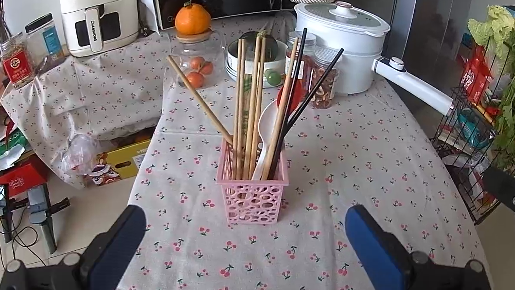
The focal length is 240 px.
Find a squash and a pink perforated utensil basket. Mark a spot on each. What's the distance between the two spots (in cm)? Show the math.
Squash: at (193, 19), depth ≈ 45.5 cm
Pink perforated utensil basket: at (251, 201), depth ≈ 27.7 cm
Offset across the image ≈ 35.0 cm
Depth offset = 45.5 − 27.7 = 17.8 cm
Straight-line distance = √(offset across the image² + depth offset²) = √(35.0² + 17.8²) = 39.3 cm
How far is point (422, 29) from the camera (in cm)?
55.7
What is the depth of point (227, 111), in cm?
48.8
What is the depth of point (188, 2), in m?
0.448
